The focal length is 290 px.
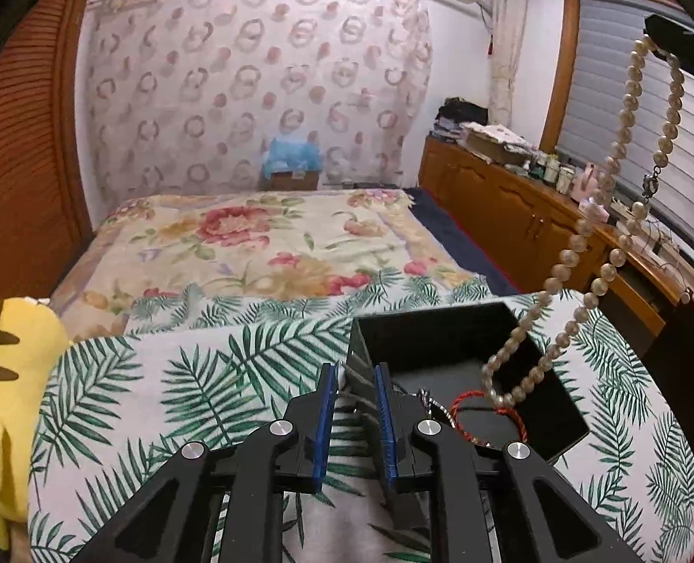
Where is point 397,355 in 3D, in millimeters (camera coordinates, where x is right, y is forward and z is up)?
(37, 207, -54)

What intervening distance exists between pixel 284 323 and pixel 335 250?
0.667 metres

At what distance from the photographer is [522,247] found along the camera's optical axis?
4.318 ft

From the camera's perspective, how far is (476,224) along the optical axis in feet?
5.375

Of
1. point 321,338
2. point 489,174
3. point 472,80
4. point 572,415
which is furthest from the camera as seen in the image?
point 472,80

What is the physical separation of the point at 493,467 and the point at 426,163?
2272mm

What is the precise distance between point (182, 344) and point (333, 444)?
0.480 ft

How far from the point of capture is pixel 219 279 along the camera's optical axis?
719mm

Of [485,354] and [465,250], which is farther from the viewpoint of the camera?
[465,250]

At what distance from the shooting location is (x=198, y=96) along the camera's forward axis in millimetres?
1349

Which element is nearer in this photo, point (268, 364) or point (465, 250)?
point (268, 364)

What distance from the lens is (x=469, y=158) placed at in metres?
1.614

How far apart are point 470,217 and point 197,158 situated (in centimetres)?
177.8

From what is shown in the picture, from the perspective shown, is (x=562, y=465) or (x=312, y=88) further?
(x=312, y=88)

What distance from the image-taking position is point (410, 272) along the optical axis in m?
0.844

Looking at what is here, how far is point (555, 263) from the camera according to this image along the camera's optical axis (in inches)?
44.44

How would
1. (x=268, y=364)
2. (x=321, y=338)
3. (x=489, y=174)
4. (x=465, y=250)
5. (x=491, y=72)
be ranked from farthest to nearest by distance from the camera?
(x=491, y=72), (x=489, y=174), (x=465, y=250), (x=321, y=338), (x=268, y=364)

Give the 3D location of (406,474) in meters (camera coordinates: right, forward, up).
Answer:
(0.014, 0.060, -0.048)

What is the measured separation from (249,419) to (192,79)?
193.3cm

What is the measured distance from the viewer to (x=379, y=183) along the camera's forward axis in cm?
205.9

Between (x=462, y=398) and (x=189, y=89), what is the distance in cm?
198.6

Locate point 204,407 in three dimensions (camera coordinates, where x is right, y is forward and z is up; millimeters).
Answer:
(-101, 173, -87)

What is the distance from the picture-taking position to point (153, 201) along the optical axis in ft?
3.304
